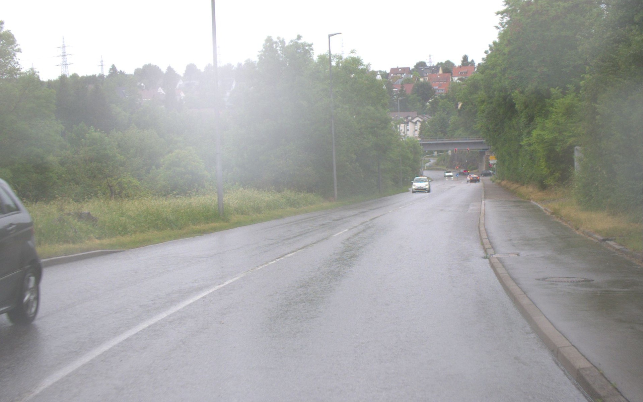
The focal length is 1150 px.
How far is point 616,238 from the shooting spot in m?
23.5

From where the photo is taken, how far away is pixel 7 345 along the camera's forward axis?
10.3 m

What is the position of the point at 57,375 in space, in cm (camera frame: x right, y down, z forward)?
(-202, 137, 887)

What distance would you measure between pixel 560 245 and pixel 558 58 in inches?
1452

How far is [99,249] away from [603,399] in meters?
15.9

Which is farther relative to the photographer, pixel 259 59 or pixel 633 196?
pixel 259 59

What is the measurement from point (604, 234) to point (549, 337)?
15.2m

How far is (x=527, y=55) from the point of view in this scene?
59553 millimetres

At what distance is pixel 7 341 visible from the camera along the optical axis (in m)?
10.4

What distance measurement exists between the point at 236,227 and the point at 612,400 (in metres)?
28.6

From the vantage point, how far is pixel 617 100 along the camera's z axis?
27920 millimetres

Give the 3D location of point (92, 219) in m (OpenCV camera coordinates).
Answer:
(-5.32, 0.53, 26.89)

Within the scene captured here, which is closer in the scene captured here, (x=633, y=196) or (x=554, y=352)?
(x=554, y=352)

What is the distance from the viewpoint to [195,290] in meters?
14.8

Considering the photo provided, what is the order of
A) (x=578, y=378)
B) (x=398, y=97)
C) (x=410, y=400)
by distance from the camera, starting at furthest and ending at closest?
(x=398, y=97)
(x=578, y=378)
(x=410, y=400)

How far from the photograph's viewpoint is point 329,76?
68392 mm

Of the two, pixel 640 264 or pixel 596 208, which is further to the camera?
pixel 596 208

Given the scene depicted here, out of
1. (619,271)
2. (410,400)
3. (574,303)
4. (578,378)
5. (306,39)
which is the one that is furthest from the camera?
(306,39)

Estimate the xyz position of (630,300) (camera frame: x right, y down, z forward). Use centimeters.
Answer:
(352, 116, 1298)

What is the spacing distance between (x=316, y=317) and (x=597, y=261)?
7.65 metres

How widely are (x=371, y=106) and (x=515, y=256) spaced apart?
57.9 m

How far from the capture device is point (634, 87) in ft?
86.5

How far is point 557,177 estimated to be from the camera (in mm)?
57860
